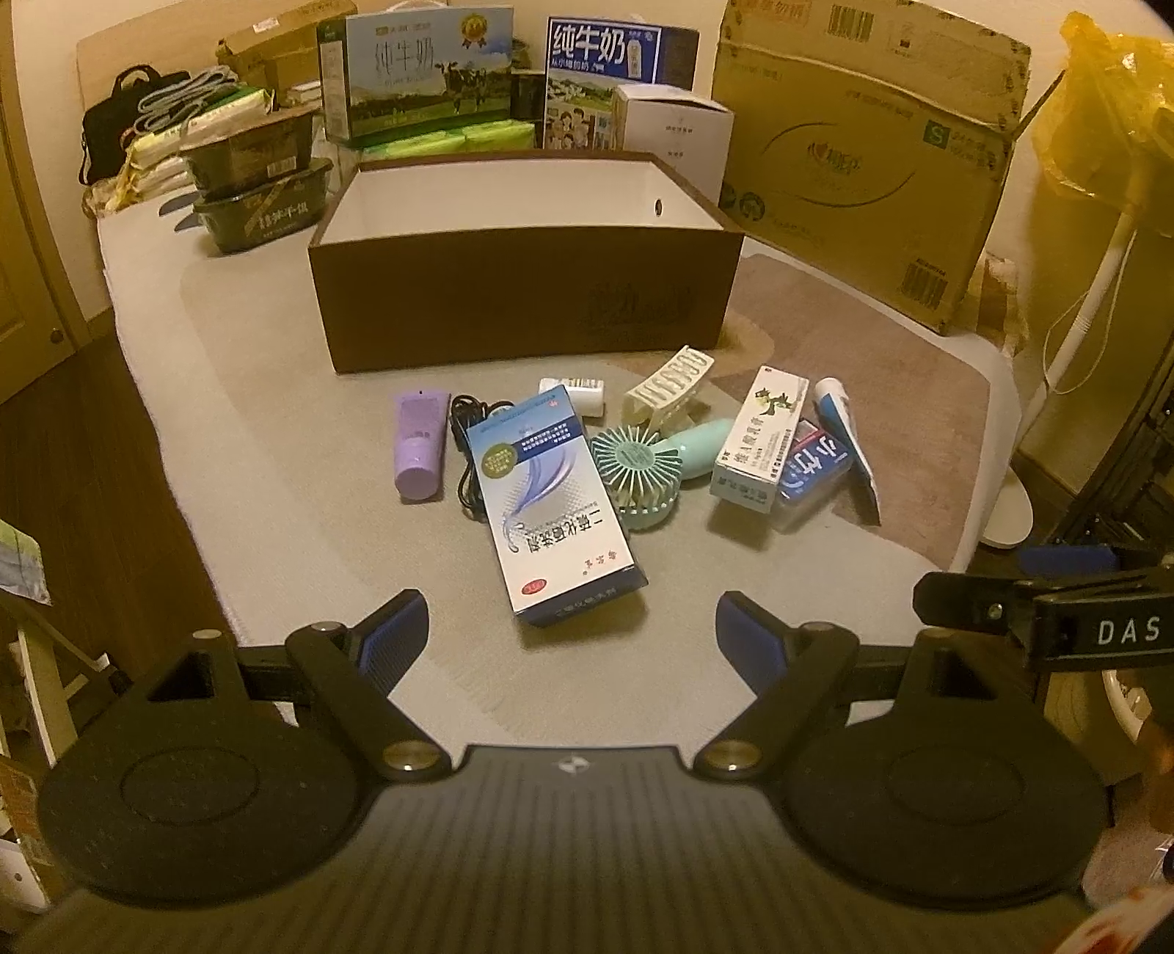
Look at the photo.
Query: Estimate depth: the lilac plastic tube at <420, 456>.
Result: Around 33.9 cm
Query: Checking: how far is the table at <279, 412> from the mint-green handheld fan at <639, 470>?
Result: Around 28.9 cm
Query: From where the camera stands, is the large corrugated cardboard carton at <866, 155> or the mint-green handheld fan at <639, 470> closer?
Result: The mint-green handheld fan
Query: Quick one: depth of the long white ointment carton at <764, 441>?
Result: Around 32.4 cm
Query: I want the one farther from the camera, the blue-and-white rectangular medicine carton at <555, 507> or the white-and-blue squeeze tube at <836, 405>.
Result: The white-and-blue squeeze tube
